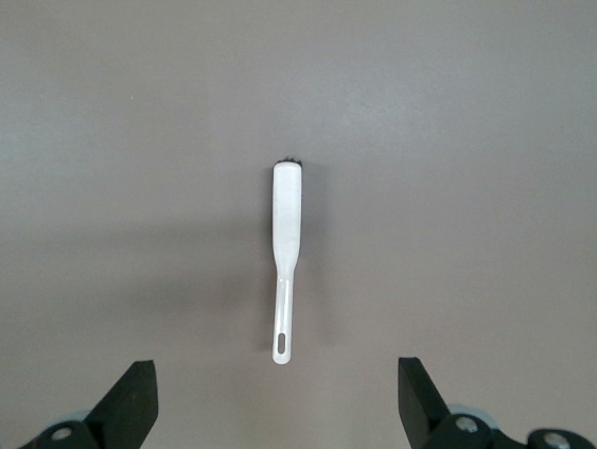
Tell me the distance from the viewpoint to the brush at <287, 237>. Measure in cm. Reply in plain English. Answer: In camera coordinates, the brush at <287, 237> has a depth of 58.8 centimeters.
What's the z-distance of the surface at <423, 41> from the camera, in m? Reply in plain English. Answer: From where the picture was taken, the surface at <423, 41> is about 0.573 meters away.
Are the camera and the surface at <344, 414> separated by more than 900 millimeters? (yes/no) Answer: no
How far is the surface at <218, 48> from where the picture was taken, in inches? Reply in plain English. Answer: The z-distance from the camera to the surface at <218, 48> is 22.8 inches.
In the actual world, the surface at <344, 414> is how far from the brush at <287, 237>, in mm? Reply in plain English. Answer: The straight-line distance between the surface at <344, 414> and the brush at <287, 237> is 320 millimeters.
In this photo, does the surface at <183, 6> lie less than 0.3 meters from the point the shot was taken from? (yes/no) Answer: no
